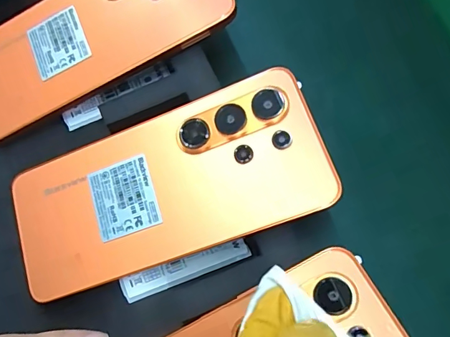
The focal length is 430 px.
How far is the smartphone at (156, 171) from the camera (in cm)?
22.7
